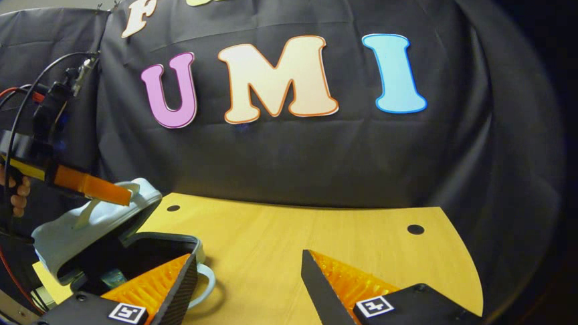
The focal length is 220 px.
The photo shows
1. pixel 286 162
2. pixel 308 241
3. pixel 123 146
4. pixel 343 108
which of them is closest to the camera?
pixel 308 241

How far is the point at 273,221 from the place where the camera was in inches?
25.46

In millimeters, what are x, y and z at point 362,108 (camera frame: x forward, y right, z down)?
(613, 233, -184)

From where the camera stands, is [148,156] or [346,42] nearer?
[346,42]

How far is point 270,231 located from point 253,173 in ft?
0.783

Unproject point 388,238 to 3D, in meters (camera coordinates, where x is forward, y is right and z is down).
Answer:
(0.526, 0.292, 0.236)

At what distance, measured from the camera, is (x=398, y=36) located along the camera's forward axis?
537 mm

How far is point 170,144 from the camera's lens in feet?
2.384

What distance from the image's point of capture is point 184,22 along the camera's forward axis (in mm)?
599

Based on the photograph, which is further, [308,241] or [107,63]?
[107,63]

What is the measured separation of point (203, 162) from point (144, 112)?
354mm

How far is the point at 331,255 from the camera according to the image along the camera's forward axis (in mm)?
486

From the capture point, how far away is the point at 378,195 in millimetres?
686

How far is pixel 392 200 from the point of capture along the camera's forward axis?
684mm

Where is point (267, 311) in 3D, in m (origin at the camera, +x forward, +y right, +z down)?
(0.315, -0.023, 0.324)

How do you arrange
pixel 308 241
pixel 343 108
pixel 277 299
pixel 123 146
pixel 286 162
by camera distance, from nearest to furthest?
pixel 277 299 → pixel 308 241 → pixel 343 108 → pixel 286 162 → pixel 123 146

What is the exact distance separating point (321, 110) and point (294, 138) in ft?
0.431

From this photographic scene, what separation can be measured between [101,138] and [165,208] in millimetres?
545

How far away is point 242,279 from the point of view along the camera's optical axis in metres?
0.404

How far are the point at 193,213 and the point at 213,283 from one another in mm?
407

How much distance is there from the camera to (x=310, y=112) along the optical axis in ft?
2.084

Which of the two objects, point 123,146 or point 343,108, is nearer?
point 343,108

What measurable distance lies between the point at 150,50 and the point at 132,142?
47.8 cm
